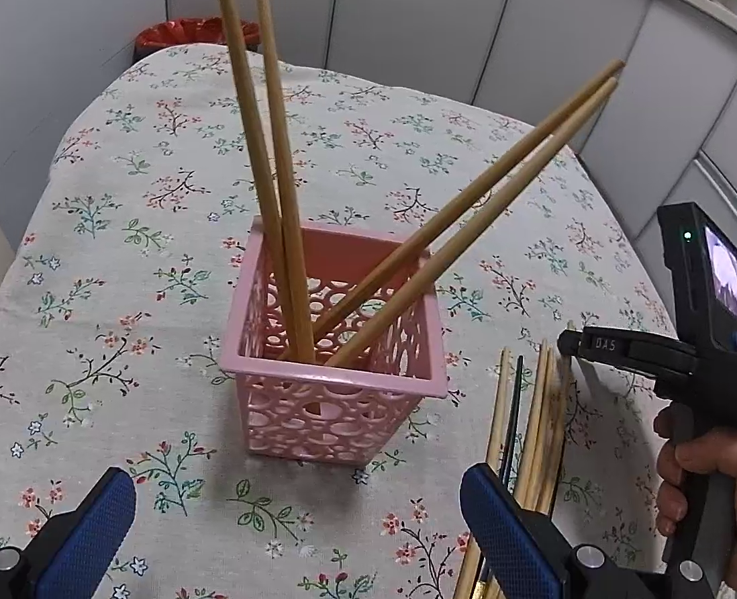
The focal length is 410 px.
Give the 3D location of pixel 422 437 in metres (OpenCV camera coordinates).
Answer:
(0.033, 0.079, 0.232)

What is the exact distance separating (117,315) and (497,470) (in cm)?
26.0

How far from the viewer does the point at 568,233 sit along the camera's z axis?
405 millimetres

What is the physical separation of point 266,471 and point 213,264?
0.147 m

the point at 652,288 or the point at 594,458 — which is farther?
the point at 652,288

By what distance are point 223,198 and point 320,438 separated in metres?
0.219

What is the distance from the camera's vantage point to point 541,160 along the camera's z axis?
14.0 centimetres

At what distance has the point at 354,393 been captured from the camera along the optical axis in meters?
0.147

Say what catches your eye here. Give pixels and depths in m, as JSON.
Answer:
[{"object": "red bin", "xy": [185, 34], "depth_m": 0.723}, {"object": "pink perforated basket", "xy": [340, 409], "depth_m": 0.157}]

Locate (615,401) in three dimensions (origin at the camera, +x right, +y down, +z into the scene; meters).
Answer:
(0.203, 0.072, 0.285)

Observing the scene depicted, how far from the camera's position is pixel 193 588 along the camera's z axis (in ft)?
0.493

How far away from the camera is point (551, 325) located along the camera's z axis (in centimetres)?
31.6

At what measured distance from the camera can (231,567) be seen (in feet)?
0.532

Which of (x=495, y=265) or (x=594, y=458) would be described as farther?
(x=495, y=265)

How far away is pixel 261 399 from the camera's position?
0.150 m

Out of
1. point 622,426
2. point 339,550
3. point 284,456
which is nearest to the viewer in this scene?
point 339,550

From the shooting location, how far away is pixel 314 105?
17.19 inches

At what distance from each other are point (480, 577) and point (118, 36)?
0.918 metres
